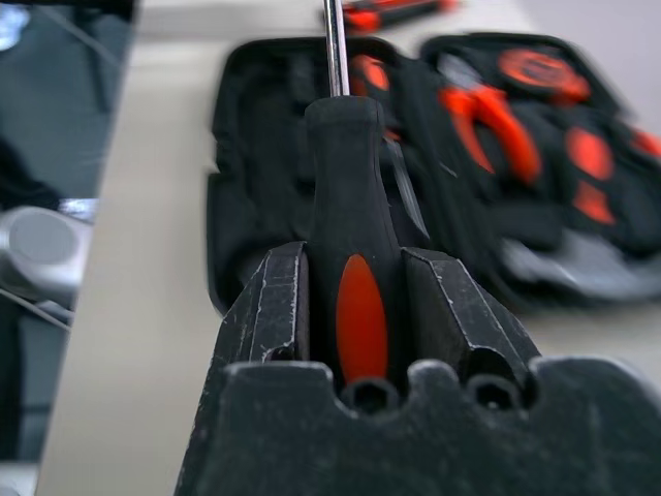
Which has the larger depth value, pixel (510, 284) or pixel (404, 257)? pixel (510, 284)
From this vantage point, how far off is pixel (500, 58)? 12.7 inches
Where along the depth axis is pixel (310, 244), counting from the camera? 3.9 inches
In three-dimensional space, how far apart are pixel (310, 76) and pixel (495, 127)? 5.5 inches
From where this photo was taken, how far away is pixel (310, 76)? 12.2 inches
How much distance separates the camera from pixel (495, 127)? 11.1 inches
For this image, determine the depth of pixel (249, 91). 12.1 inches
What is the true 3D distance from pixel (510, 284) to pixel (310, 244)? 6.2 inches
